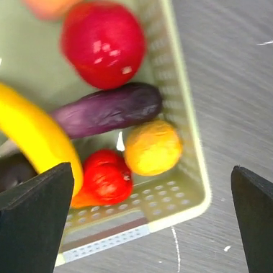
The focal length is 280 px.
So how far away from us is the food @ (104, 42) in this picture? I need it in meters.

That's 0.226 meters.

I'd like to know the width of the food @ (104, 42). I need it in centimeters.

About 7.5 centimeters, judging by the image.

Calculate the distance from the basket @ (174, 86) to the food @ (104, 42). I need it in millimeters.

approx 73 millimeters

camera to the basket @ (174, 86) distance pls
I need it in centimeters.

I'd estimate 25.9 centimeters.

